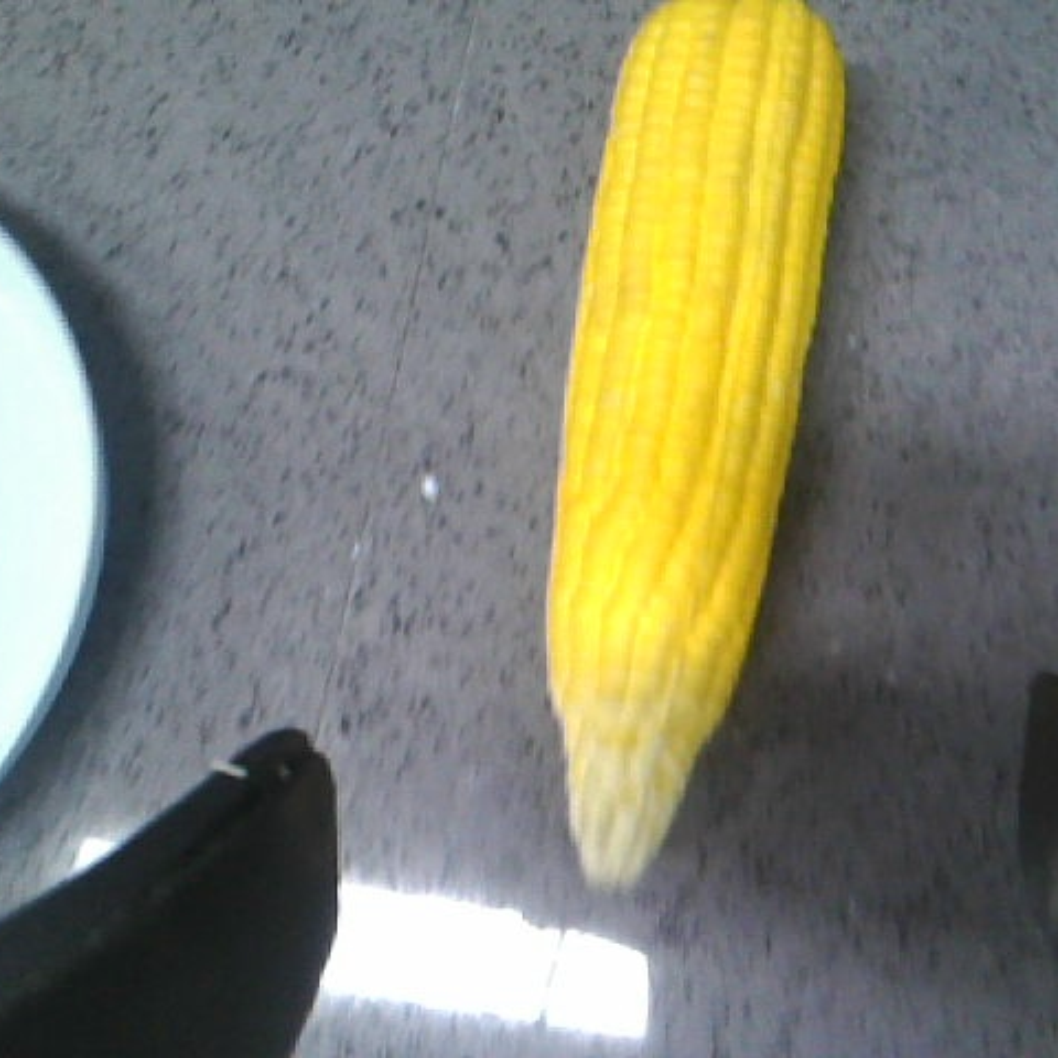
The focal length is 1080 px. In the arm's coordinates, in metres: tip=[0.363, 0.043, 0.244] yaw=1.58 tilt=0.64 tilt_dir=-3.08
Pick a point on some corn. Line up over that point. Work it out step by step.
Corn: pixel (699, 296)
Where the gripper would land: (716, 808)
Offset right in the image ~ 0.001 m
Offset up in the image ~ 0.097 m
Image right, in the arm's axes = (cos(yaw), sin(yaw)) = (cos(1.58), sin(1.58)) = (-0.009, 1.000)
Image up, in the arm's axes = (-sin(yaw), cos(yaw)) = (-1.000, -0.009)
Move = offset right * image right + offset up * image up = 0.001 * (-0.009, 1.000) + 0.097 * (-1.000, -0.009) = (-0.097, 0.000) m
Goal = tip + move = (0.363, 0.043) + (-0.097, 0.000) = (0.266, 0.043) m
Length of the move = sqrt((-0.097)**2 + 0.000**2) = 0.097 m
Lined up before the move (within 0.02 m)? 0.097 >= 0.02, so no
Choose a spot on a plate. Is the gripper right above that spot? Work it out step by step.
Plate: pixel (34, 430)
Where the gripper would land: (716, 808)
Offset right in the image ~ -0.152 m
Offset up in the image ~ 0.085 m
Image right, in the arm's axes = (cos(yaw), sin(yaw)) = (cos(1.58), sin(1.58)) = (-0.009, 1.000)
Image up, in the arm's axes = (-sin(yaw), cos(yaw)) = (-1.000, -0.009)
Move = offset right * image right + offset up * image up = -0.152 * (-0.009, 1.000) + 0.085 * (-1.000, -0.009) = (-0.084, -0.153) m
Goal = tip + move = (0.363, 0.043) + (-0.084, -0.153) = (0.279, -0.110) m
Length of the move = sqrt((-0.084)**2 + (-0.153)**2) = 0.175 m
Lined up (within 0.02 m)? 0.175 >= 0.02, so no
